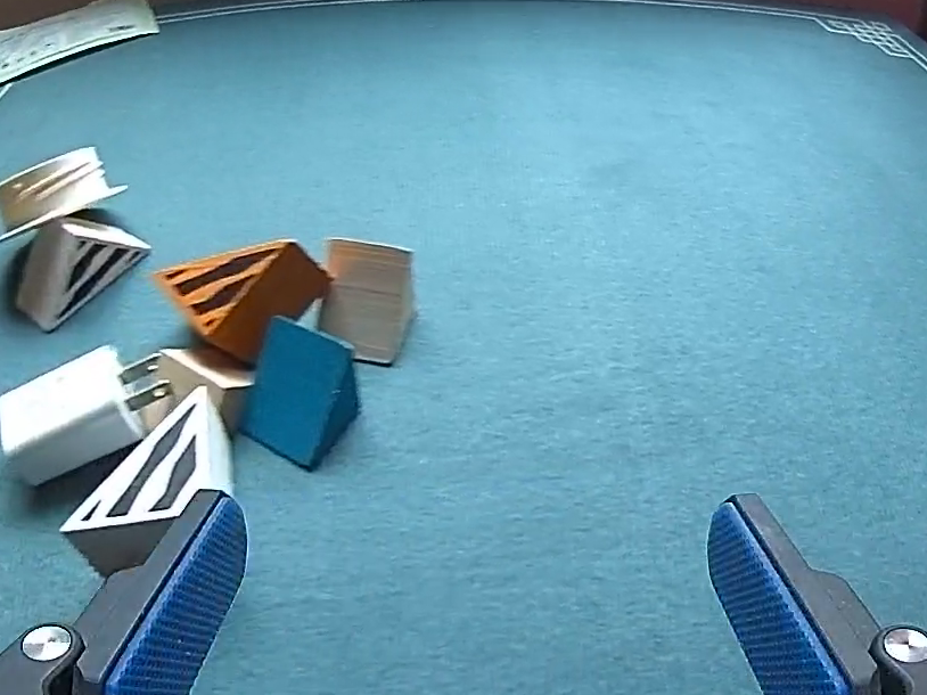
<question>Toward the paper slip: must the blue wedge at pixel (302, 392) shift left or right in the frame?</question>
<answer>left</answer>
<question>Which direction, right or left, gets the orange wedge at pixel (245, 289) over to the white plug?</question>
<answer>left</answer>
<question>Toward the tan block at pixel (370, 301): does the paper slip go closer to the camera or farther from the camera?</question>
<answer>closer</answer>
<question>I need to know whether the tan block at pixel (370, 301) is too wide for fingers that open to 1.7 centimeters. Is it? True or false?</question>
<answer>true</answer>
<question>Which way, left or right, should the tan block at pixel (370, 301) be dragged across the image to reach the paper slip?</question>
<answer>left</answer>
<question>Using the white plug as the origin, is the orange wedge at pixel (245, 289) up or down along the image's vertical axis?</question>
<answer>up</answer>
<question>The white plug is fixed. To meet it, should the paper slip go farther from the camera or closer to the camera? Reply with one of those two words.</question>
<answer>closer</answer>
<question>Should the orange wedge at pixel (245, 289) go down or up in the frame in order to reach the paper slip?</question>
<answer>up</answer>
